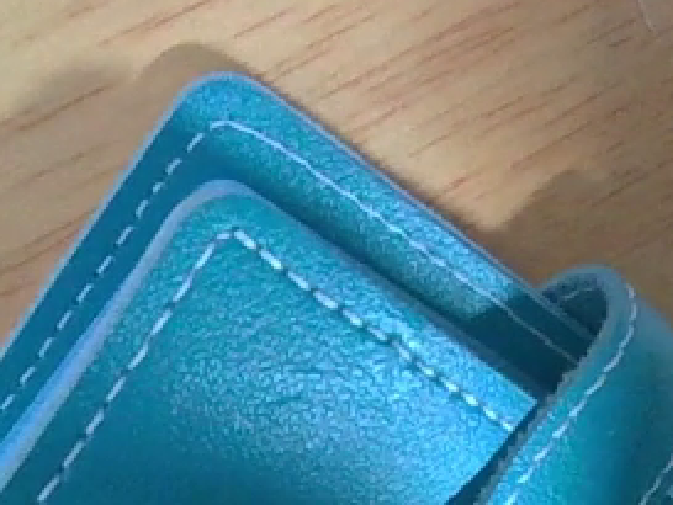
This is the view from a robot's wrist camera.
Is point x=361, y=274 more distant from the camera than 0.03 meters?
yep

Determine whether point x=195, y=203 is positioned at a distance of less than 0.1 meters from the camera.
yep

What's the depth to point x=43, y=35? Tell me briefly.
That's 0.085 meters.

